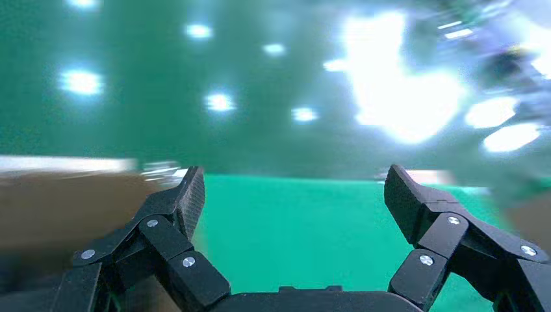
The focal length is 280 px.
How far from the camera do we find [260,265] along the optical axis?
468 millimetres

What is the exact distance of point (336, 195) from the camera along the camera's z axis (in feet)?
2.01

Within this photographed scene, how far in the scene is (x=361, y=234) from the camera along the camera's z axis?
23.45 inches

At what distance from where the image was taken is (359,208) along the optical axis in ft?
2.06

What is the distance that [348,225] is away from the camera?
58.9 cm

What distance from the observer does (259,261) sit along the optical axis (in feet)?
1.54

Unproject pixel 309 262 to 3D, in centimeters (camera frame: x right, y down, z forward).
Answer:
(6.1, 18.6, 51.2)

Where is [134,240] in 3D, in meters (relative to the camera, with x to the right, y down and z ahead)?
(-0.053, 0.031, 0.106)

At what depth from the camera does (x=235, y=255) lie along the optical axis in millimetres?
457

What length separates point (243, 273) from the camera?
1.471ft

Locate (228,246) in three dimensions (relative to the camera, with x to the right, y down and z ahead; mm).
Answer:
(-77, 140, 457)

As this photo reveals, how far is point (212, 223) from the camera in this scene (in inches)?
18.22
